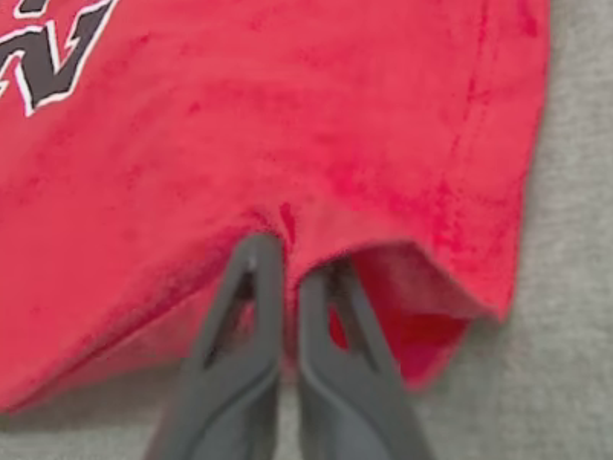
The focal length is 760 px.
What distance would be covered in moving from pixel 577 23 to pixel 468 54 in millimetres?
24

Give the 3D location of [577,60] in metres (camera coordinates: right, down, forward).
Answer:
(0.057, -0.036, 0.159)

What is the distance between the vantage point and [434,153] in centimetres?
15.8

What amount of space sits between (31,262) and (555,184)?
0.139 metres

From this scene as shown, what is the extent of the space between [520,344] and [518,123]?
0.047 meters

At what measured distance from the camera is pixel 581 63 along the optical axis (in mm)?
158

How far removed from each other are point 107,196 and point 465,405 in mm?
112

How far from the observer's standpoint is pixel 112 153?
0.208 meters

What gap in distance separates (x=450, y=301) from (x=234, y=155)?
7.0 cm

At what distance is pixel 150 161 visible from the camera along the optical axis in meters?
0.195

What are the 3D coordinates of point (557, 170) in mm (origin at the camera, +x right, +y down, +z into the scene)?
(49, -12, 148)

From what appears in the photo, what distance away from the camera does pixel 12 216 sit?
0.220 m

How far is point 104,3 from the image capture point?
0.250m

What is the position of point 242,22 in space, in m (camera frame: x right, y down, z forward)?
(-0.018, -0.059, 0.211)

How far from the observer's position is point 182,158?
18.7 cm

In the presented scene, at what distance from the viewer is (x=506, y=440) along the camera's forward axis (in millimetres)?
129

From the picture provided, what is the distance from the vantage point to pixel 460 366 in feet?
0.454
